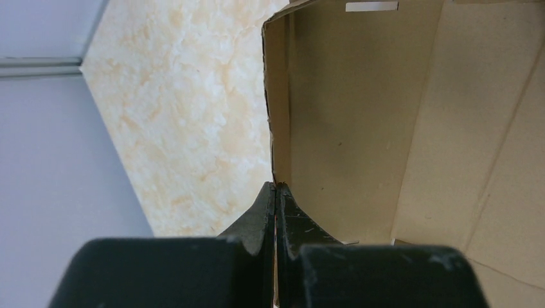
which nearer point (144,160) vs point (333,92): point (333,92)
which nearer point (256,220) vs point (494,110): point (256,220)
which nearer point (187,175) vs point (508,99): point (508,99)
